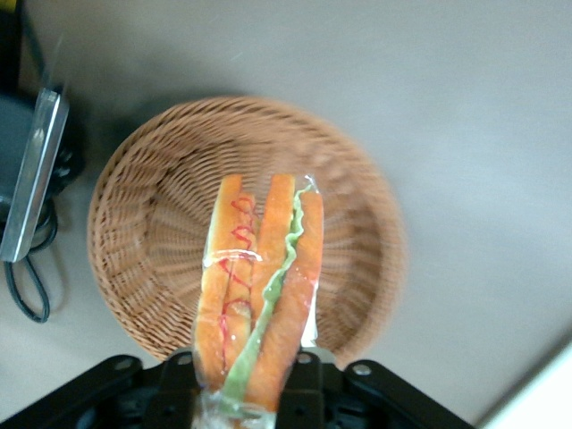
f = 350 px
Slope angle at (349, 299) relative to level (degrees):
51
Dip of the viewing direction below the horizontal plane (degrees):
72
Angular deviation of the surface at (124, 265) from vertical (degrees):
34
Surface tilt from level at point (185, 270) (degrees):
1
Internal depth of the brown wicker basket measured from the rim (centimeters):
4.5
